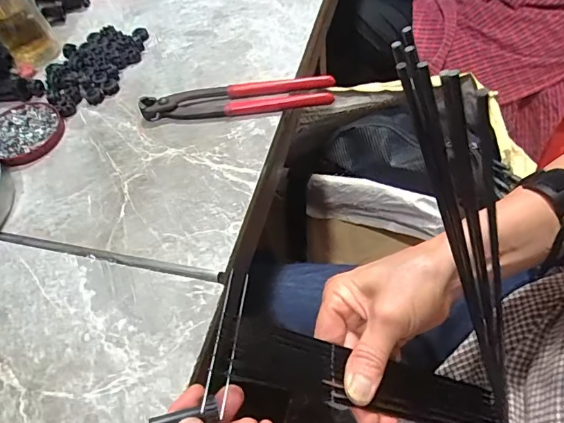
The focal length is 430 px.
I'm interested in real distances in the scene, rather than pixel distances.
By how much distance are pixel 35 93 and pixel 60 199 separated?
16.2 cm

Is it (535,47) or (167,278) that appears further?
(535,47)

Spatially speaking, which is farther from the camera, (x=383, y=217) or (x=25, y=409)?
(x=383, y=217)

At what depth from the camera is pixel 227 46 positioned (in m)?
0.517

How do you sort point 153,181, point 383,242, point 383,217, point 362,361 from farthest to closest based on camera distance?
point 383,242
point 383,217
point 153,181
point 362,361

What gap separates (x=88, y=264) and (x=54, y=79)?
25.4cm

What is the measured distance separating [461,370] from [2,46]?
0.643 metres

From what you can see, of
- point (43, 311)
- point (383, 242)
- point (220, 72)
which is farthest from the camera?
point (383, 242)

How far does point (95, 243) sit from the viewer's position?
0.384 meters

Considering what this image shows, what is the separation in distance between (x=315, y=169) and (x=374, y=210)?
0.372 ft

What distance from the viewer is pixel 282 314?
1.542 feet

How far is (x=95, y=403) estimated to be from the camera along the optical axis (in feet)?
0.999

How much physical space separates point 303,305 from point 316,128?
1.106ft

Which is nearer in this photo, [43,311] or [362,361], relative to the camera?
[362,361]

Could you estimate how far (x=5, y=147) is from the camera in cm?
45.2

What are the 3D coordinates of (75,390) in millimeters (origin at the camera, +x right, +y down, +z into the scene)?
(-147, 128, 312)

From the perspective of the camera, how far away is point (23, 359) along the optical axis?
1.081 ft

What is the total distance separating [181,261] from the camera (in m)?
0.363

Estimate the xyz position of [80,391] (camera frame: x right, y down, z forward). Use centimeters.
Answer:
(-14.3, 12.8, 31.1)

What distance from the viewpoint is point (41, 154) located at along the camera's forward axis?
454 mm

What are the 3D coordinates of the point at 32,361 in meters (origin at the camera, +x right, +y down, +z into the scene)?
(-0.187, 0.112, 0.328)

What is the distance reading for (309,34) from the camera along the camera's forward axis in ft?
1.685

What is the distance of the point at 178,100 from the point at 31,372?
0.282 metres
